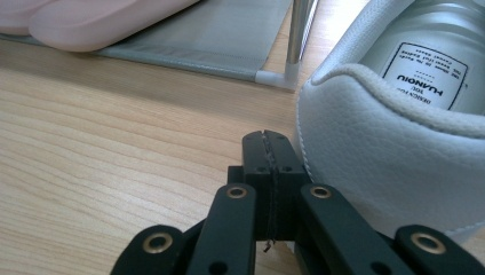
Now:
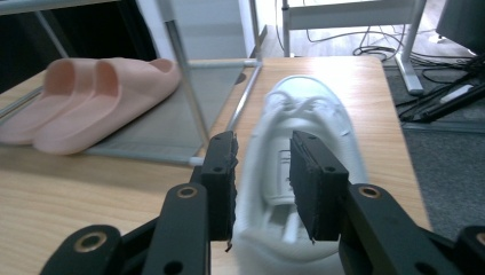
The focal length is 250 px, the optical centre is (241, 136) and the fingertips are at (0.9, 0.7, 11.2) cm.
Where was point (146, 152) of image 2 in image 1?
[190, 60]
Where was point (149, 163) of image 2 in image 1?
[194, 74]
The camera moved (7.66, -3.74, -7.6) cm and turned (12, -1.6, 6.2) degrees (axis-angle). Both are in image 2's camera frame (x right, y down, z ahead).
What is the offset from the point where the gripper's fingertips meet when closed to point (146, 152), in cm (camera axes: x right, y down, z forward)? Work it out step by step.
In image 1: (190, 60)
Lens distortion: small
Corrected for the turn = (190, 60) rotated by (-12, 1.6, -6.2) degrees = (194, 120)
Parallax in x = 194 − 146 = 48 px
Pixels from centre = 194 − 241 = -47 px
Depth = (focal length × move right − pixels from centre × move ahead) / parallax = (250 × 7.66 − (-47) × (-7.6)) / 48 = (1915 − 357.2) / 48 = 1557.8 / 48 = 32.5 cm
Right of the camera = (x − centre x) × depth / focal length = (146 − 241) × 32.5 / 250 = -12.3 cm
Down from the camera = (y − centre y) × depth / focal length = (152 − 136) × 32.5 / 250 = 2.1 cm
From the fingertips = (right, down, depth) − fingertips = (-12.3, 2.1, 32.5) − (0.9, 0.7, 11.2) = (-13.2, 1.4, 21.3) cm
If I closed now, would that point be between the fingertips? no
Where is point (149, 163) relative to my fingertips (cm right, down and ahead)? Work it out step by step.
In image 1: (194, 74)
Lens distortion: small
Corrected for the turn = (194, 74) rotated by (-12, 1.6, -6.2) degrees = (199, 132)
Parallax in x = 199 − 149 = 50 px
Pixels from centre = 199 − 241 = -42 px
Depth = (focal length × move right − pixels from centre × move ahead) / parallax = (250 × 7.66 − (-42) × (-7.6)) / 50 = (1915 − 319.2) / 50 = 1595.8 / 50 = 31.9 cm
Right of the camera = (x − centre x) × depth / focal length = (149 − 241) × 31.9 / 250 = -11.7 cm
Down from the camera = (y − centre y) × depth / focal length = (163 − 136) × 31.9 / 250 = 3.4 cm
From the fingertips = (right, down, depth) − fingertips = (-11.7, 3.4, 31.9) − (0.9, 0.7, 11.2) = (-12.6, 2.7, 20.7) cm
If I closed now, would that point be between the fingertips? no
